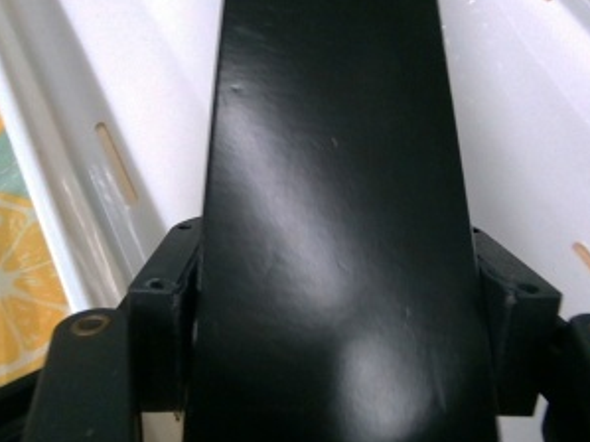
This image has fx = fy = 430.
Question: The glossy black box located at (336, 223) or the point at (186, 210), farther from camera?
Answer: the point at (186, 210)

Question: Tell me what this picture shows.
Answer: A glossy black box-like object is held between black gripper fingers above a white surface with slots in it.

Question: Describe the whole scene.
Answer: A shiny black rectangular object fills the middle of the view, with dark gripper parts on either side of it near the bottom. Behind it is a white, plastic-looking tray or basket with narrow slots and a raised edge on the left. Beyond that edge, part of a surface with a yellow-orange citrus slice pattern and a bit of green can be seen.

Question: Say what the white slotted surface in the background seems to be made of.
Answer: It seems to be made of smooth, shiny white plastic.

